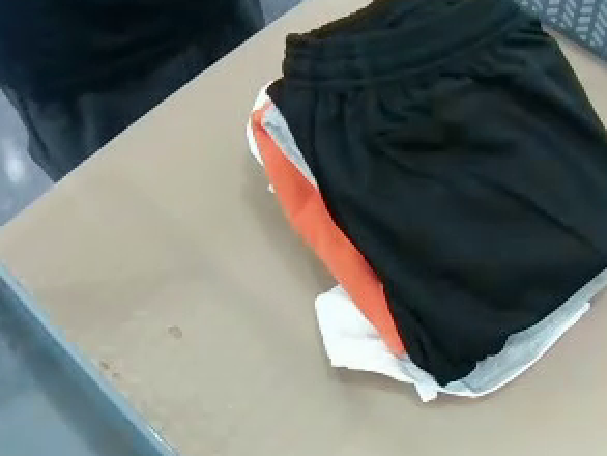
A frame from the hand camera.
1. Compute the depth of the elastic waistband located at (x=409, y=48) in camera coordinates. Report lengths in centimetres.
46 cm.
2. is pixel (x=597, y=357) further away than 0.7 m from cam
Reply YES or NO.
NO.
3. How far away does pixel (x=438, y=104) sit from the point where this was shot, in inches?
18 in.
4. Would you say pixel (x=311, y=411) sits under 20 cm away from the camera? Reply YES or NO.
NO.
